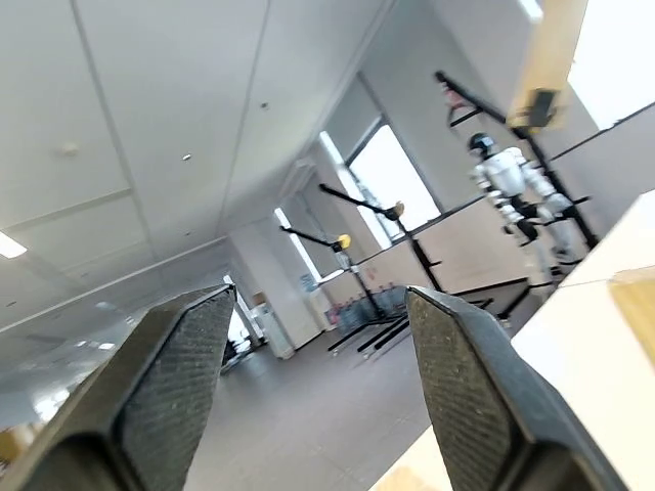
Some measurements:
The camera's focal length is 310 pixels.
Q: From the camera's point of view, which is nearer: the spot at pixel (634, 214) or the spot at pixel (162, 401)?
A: spot at pixel (162, 401)
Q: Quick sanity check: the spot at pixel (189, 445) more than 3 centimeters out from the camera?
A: yep
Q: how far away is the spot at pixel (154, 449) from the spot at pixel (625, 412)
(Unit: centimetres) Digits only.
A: 49.4
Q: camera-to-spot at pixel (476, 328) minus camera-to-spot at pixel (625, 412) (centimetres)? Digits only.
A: -28.4
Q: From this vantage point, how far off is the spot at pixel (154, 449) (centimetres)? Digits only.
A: 5.8
